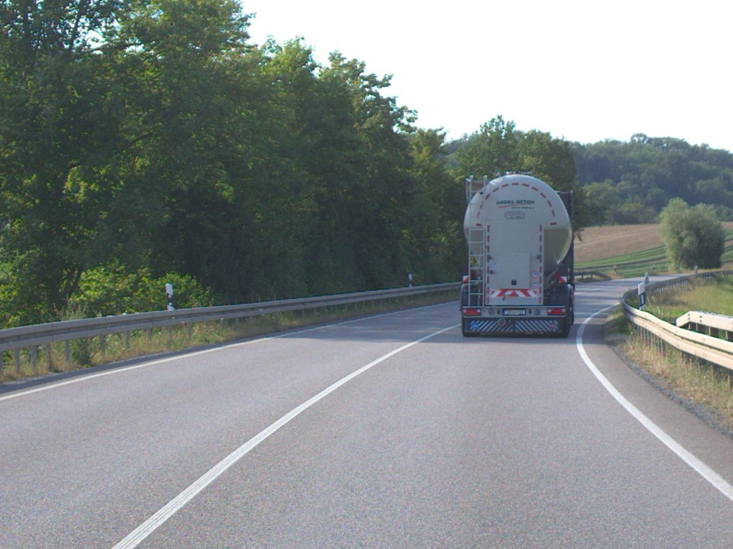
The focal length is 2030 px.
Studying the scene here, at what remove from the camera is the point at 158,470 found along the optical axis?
14814 mm

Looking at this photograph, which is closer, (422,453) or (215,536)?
(215,536)

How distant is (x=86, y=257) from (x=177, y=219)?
339 centimetres

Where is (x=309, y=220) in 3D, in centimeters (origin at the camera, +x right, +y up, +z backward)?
(-208, 195, -7419)

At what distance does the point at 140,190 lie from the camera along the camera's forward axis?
54.8m

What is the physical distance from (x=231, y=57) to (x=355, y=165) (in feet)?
28.5

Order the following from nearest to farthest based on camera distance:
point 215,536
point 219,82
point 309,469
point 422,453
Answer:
1. point 215,536
2. point 309,469
3. point 422,453
4. point 219,82

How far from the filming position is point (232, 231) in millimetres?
64847

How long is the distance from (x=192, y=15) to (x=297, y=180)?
430 inches

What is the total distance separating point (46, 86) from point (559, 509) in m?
45.9

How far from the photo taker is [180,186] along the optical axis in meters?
56.3

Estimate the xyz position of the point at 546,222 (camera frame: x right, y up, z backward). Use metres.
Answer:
(4.13, 1.19, -46.42)

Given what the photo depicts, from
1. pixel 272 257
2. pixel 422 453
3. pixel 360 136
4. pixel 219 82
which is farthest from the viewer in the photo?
pixel 360 136

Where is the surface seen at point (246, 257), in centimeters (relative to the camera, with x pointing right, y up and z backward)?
(-383, 54, -6477)

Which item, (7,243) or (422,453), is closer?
(422,453)

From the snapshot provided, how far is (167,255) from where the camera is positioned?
2147 inches

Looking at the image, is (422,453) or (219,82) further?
(219,82)

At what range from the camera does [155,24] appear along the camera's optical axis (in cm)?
5779

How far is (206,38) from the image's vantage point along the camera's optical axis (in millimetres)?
59219

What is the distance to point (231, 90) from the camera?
5669 cm

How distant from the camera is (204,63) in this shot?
5546cm

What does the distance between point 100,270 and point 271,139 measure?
655cm

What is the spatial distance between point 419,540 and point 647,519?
1892 mm
